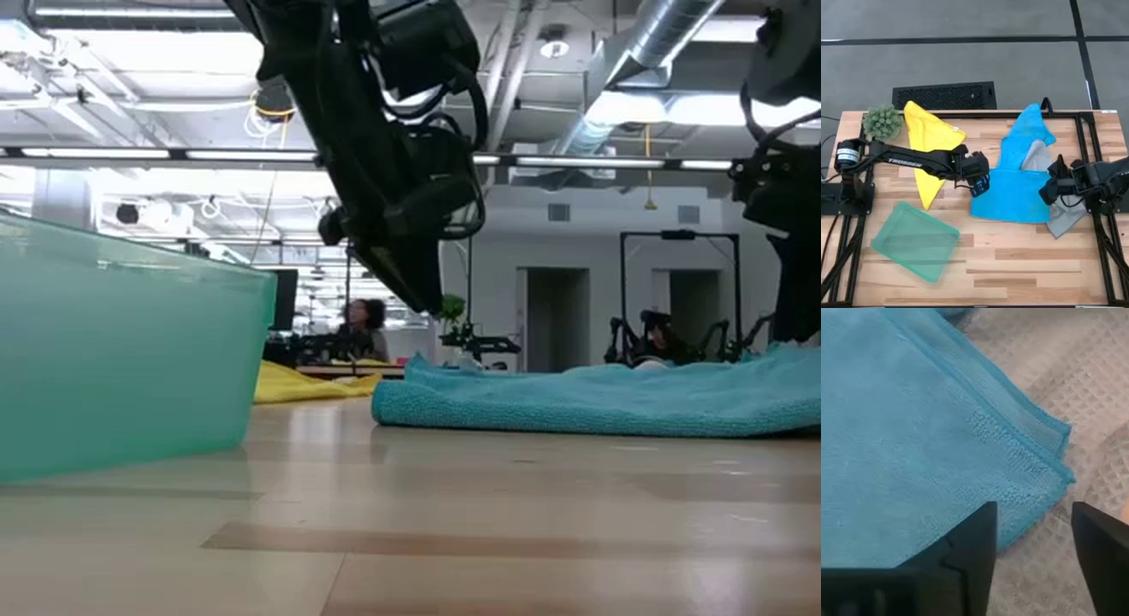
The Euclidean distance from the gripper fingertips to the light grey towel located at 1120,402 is 4.0 inches.
